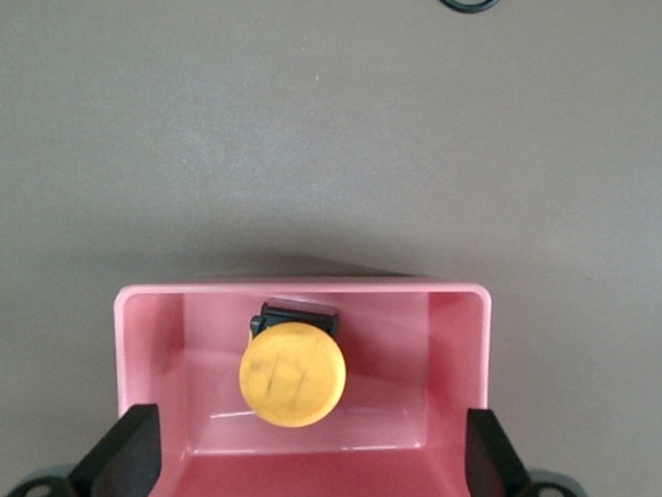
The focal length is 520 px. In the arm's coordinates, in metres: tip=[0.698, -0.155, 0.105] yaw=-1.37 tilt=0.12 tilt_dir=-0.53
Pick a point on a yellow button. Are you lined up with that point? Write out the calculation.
Yellow button: pixel (292, 364)
Going straight down, the gripper lands at: (315, 394)
Gap right in the image ≈ -0.008 m
Gap up in the image ≈ 0.012 m
Image right, in the arm's axes = (cos(yaw), sin(yaw)) = (cos(-1.37), sin(-1.37)) = (0.199, -0.980)
Image up, in the arm's axes = (-sin(yaw), cos(yaw)) = (0.980, 0.199)
Move = gap right × image right + gap up × image up = -0.008 × (0.199, -0.980) + 0.012 × (0.980, 0.199) = (0.010, 0.010) m
Goal = tip + move = (0.698, -0.155) + (0.010, 0.010) = (0.708, -0.145) m
Length of the move = √(0.010² + 0.010²) = 0.014 m
Lined up (within 0.02 m)? 0.014 < 0.02, so yes
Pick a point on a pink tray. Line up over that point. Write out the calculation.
Pink tray: pixel (368, 478)
Going straight down, the gripper lands at: (315, 394)
Gap right in the image ≈ 0.026 m
Gap up in the image ≈ -0.063 m
Image right, in the arm's axes = (cos(yaw), sin(yaw)) = (cos(-1.37), sin(-1.37)) = (0.199, -0.980)
Image up, in the arm's axes = (-sin(yaw), cos(yaw)) = (0.980, 0.199)
Move = gap right × image right + gap up × image up = 0.026 × (0.199, -0.980) + (-0.063) × (0.980, 0.199) = (-0.057, -0.038) m
Goal = tip + move = (0.698, -0.155) + (-0.057, -0.038) = (0.641, -0.193) m
Length of the move = √((-0.057)² + (-0.038)²) = 0.069 m
Already lined up (within 0.02 m)? 0.069 ≥ 0.02, so no
